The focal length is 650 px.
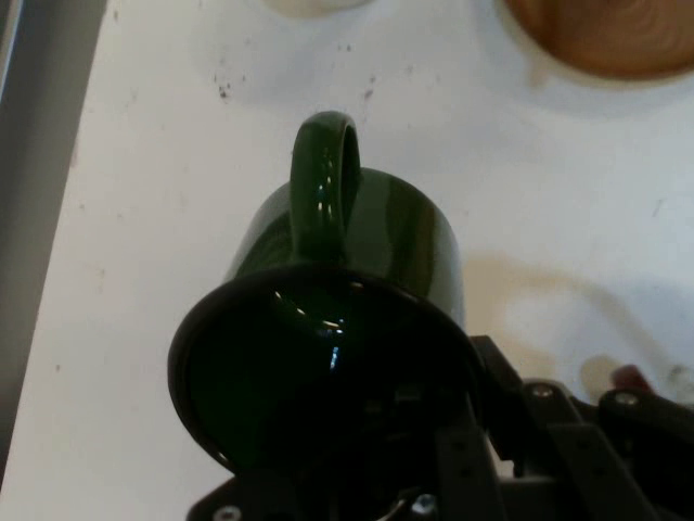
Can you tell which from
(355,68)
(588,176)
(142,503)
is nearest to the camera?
(588,176)

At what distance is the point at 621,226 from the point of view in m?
0.357

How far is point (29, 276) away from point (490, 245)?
0.320 meters

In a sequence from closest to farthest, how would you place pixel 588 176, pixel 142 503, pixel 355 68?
pixel 588 176
pixel 355 68
pixel 142 503

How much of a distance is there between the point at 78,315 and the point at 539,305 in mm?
308

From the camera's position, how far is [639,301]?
0.354 metres

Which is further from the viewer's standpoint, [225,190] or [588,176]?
[225,190]

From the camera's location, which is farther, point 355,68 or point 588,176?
point 355,68

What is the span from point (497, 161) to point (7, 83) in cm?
34.9

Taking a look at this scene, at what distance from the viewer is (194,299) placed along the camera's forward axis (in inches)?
17.12

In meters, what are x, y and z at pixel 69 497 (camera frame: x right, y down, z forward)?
(-0.193, 0.166, 0.461)

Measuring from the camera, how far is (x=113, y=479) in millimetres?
451

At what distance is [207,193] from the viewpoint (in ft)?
1.416

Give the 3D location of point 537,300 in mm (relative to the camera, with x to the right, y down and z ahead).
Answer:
(106, 23, 369)

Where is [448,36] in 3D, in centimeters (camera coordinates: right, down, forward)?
(5.9, -13.1, 38.7)

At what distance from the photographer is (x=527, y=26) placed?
359 millimetres

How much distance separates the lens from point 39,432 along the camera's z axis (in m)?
0.468

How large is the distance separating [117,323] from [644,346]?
330 millimetres

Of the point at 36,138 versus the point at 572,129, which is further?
the point at 36,138

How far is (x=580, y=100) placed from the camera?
364mm

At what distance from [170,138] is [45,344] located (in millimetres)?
173

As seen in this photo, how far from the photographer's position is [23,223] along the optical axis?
0.468 m
